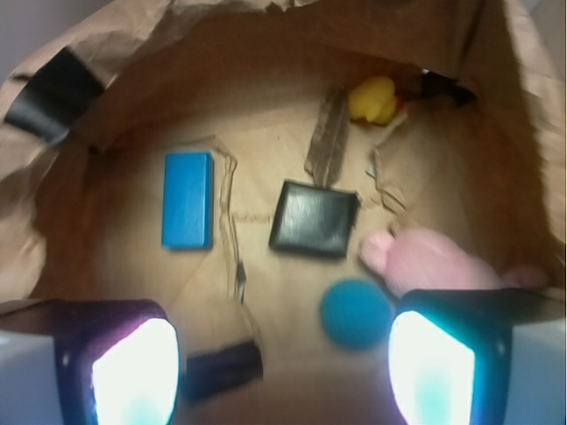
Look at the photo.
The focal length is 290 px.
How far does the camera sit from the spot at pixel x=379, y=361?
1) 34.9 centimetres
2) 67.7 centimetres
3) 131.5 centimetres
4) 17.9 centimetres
4)
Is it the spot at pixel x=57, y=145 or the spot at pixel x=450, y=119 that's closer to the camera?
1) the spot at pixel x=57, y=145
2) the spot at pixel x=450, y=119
1)
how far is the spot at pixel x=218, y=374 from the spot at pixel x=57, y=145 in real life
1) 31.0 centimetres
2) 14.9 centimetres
2)
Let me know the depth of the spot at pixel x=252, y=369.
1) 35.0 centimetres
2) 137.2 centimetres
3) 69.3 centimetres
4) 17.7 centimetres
4)
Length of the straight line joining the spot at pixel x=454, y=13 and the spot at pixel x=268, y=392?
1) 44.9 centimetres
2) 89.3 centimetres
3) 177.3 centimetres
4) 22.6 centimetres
4)
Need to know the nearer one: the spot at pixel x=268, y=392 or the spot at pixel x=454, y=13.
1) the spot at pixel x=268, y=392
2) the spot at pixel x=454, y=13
2)
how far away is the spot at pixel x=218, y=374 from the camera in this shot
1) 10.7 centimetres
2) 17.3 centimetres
2)
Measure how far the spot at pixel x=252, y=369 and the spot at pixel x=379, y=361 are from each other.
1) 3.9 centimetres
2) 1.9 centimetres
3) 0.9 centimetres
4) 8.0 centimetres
4)
